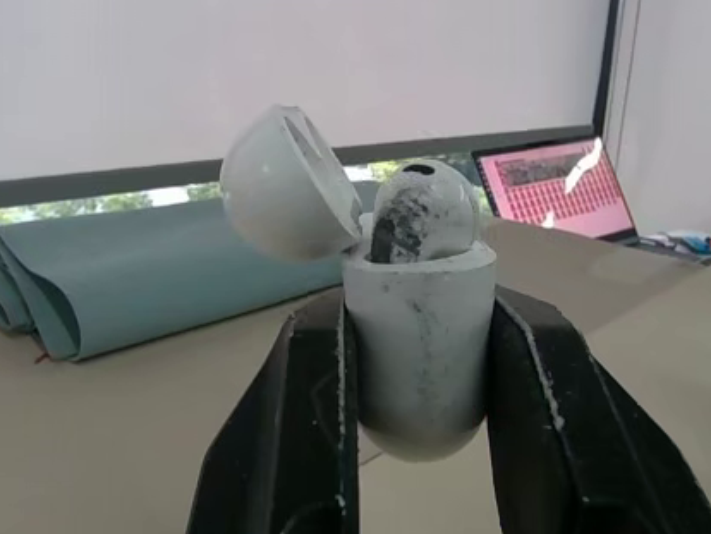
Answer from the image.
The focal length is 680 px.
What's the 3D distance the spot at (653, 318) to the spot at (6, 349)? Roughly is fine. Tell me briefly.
Looks like 45cm.
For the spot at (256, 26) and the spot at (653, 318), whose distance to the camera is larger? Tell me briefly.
Farther: the spot at (256, 26)
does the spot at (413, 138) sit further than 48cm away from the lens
Yes.
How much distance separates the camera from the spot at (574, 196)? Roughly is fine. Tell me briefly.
Close to 114cm.
